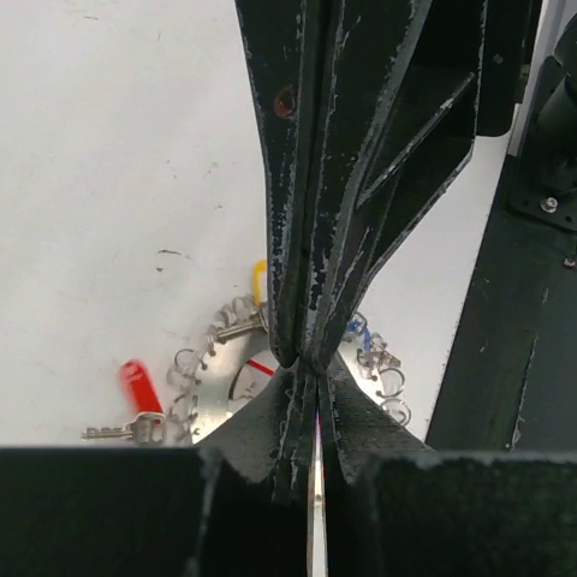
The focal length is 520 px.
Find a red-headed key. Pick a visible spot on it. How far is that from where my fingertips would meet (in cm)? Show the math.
Where the fingertips would meet: pixel (318, 358), depth: about 14.9 cm
Red-headed key: pixel (134, 375), depth: about 37.4 cm
Forward = object depth - fingertip depth = 37.4 - 14.9 = 22.5 cm
Right of the fingertips: about -13.5 cm
Down from the fingertips: about 4.1 cm
Total distance = sqrt(forward^2 + right^2 + down^2) = sqrt(22.5^2 + (-13.5)^2 + 4.1^2) = 26.6 cm
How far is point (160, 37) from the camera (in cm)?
49.2
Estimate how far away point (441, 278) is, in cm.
42.8
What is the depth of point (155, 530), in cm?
3.1
